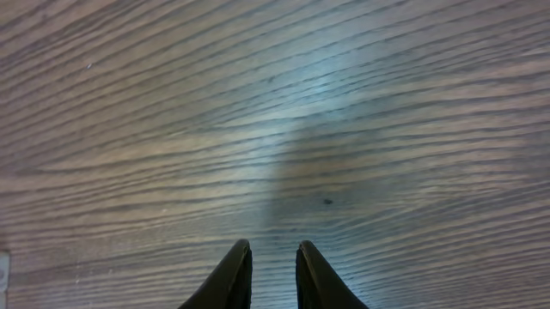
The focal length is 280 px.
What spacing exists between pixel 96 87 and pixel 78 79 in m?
0.01

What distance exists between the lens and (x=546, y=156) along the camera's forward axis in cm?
15.2

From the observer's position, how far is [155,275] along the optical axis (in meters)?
0.19

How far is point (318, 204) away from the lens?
0.17 m

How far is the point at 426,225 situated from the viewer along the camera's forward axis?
163 mm

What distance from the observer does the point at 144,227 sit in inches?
7.46

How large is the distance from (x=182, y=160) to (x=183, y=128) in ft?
0.07

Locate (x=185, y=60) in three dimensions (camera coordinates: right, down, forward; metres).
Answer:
(-0.056, -0.060, 0.178)

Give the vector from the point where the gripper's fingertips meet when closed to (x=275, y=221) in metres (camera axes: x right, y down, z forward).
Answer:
(0.002, 0.008, 0.081)

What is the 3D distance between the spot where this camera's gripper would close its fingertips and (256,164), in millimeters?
86

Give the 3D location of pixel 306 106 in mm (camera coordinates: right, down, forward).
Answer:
(21, -28, 169)

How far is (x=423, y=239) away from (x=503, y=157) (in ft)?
0.21

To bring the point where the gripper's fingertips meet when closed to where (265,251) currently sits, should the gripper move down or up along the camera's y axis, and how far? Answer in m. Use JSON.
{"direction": "down", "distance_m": 0.028}

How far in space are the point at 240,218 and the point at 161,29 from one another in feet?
0.43

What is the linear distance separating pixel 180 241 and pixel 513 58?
0.23m

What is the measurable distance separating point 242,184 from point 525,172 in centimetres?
16.2

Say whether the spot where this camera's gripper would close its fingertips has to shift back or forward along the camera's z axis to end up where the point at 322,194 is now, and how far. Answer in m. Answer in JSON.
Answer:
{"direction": "forward", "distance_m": 0.076}

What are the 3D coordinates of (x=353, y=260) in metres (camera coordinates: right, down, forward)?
(0.050, 0.066, 0.170)

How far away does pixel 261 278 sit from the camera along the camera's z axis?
0.589ft

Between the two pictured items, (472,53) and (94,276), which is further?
(94,276)

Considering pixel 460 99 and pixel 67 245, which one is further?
pixel 67 245

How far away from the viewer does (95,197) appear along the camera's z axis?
193 mm

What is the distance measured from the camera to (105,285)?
7.74 inches

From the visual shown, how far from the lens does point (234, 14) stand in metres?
0.17
